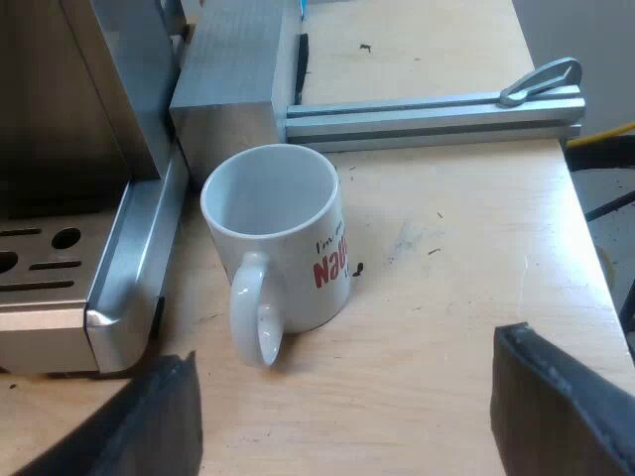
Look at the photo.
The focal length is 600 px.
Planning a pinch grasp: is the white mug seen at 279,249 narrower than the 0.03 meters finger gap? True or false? False.
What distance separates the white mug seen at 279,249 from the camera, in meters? Approximately 0.333 meters.
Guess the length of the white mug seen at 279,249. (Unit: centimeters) Approximately 12.1 centimeters.
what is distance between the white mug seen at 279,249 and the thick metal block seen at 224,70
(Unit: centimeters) Approximately 20.2 centimeters.
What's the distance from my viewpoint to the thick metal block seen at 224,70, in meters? Approximately 0.471 meters.
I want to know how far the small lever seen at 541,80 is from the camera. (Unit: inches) Approximately 19.1 inches.
